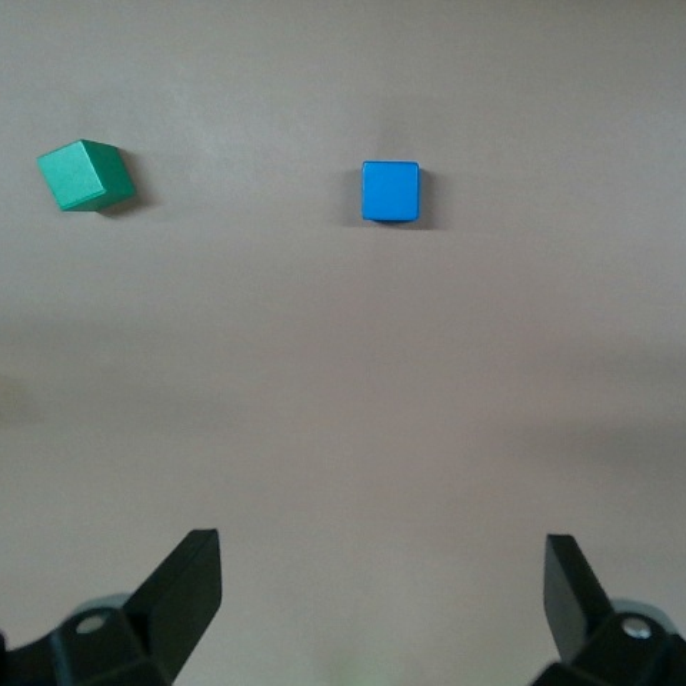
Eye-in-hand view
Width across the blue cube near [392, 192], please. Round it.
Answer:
5 centimetres.
